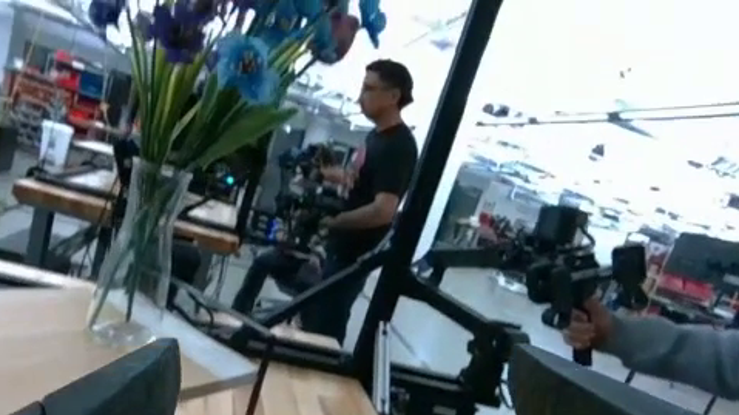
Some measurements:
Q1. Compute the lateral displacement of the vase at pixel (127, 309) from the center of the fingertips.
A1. Left: 6.2 in.

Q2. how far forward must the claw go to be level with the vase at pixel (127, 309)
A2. 10.8 in.

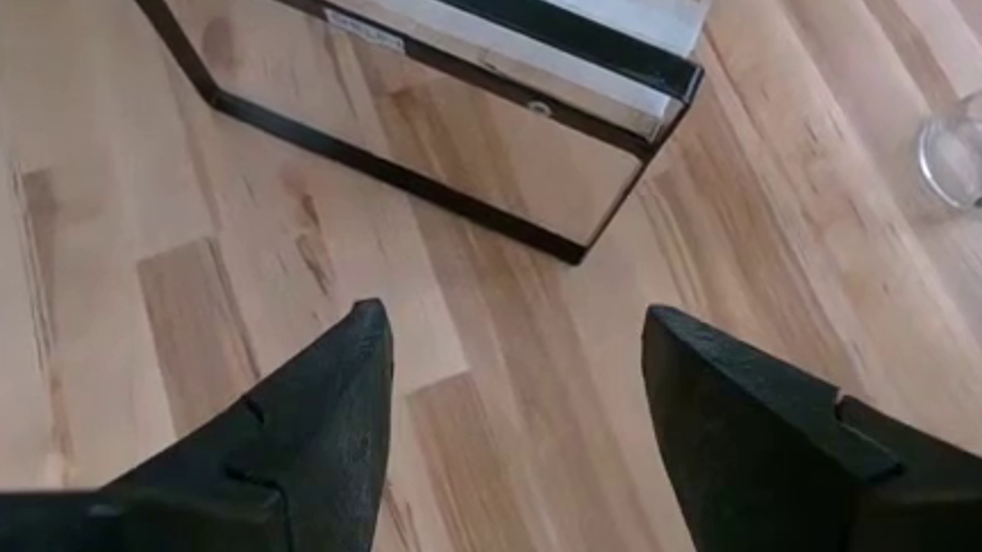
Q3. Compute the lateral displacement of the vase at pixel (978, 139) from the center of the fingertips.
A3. Right: 9.5 in.

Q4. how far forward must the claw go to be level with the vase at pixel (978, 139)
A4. 9.7 in.

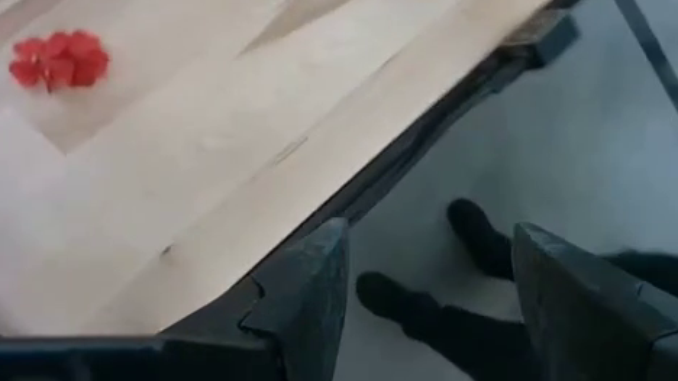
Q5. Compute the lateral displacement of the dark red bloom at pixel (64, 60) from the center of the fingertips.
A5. Left: 8.7 in.

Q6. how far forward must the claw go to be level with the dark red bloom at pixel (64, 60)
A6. 8.0 in.

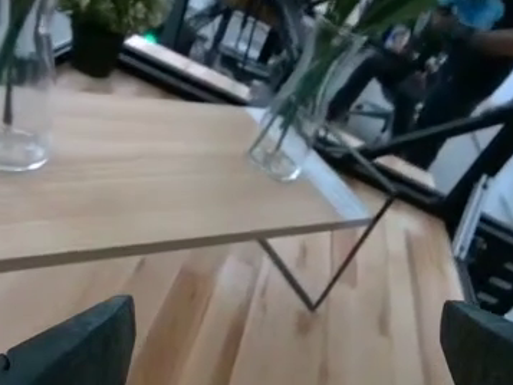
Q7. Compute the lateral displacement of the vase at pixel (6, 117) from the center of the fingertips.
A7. Left: 6.7 in.

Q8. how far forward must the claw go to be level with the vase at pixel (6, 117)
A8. 8.3 in.

